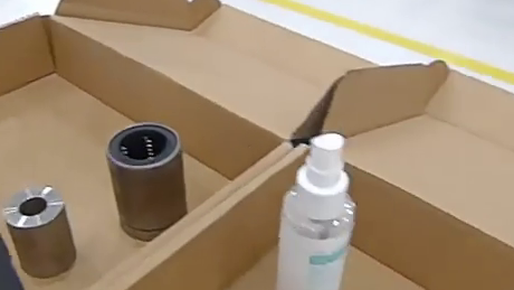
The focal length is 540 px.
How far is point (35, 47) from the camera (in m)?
0.55
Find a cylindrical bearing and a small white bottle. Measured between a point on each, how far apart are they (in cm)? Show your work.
Cylindrical bearing: at (148, 160), depth ≈ 36.2 cm
Small white bottle: at (316, 222), depth ≈ 29.1 cm
Difference across the image ≈ 11.4 cm
Depth difference = 36.2 - 29.1 = 7.1 cm
Distance = sqrt(difference across the image^2 + depth difference^2) = sqrt(11.4^2 + 7.1^2) = 13.4 cm
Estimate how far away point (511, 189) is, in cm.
40.3
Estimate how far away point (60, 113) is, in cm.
51.4
